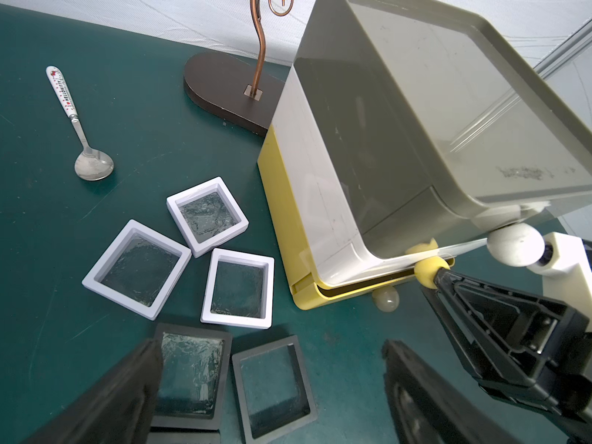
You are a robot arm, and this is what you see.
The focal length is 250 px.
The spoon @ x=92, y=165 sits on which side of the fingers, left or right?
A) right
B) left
B)
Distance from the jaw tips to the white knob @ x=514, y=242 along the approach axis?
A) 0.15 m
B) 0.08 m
B)
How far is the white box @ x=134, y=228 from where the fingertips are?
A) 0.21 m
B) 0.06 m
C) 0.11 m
A)
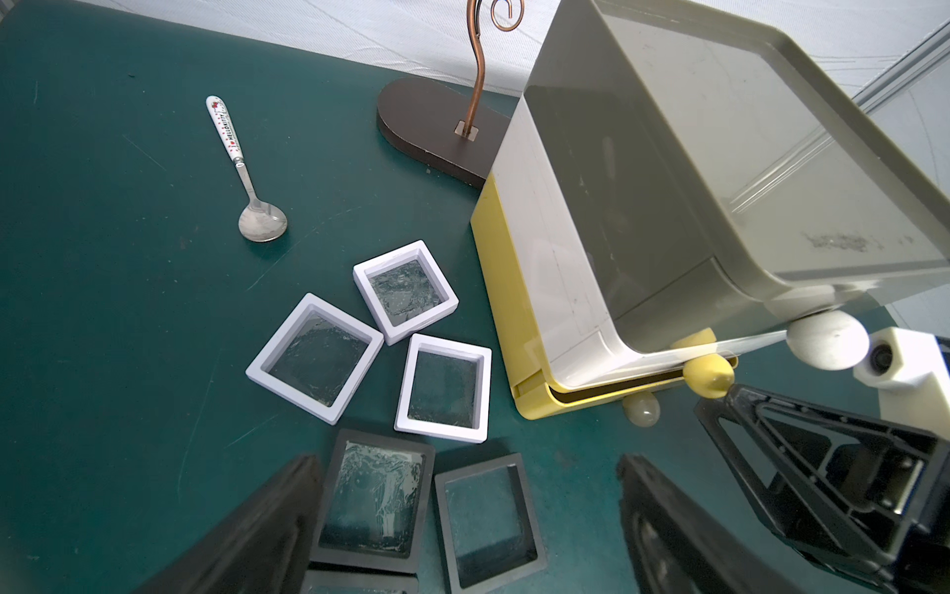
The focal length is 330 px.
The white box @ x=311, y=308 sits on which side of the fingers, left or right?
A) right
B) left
B)
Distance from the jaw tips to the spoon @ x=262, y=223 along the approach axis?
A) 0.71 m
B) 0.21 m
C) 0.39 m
B)
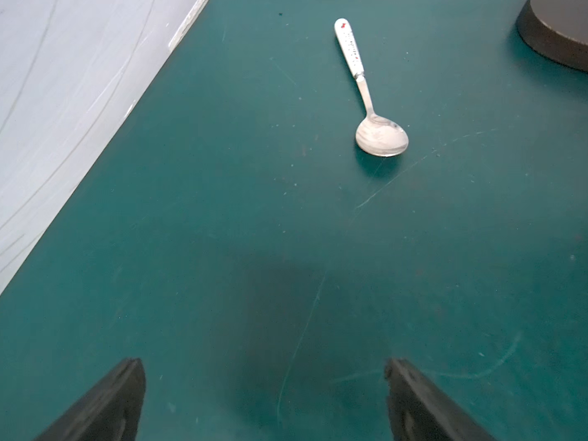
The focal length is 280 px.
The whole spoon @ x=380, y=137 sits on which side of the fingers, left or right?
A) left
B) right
B)
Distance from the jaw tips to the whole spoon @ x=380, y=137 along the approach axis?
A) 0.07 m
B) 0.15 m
B)
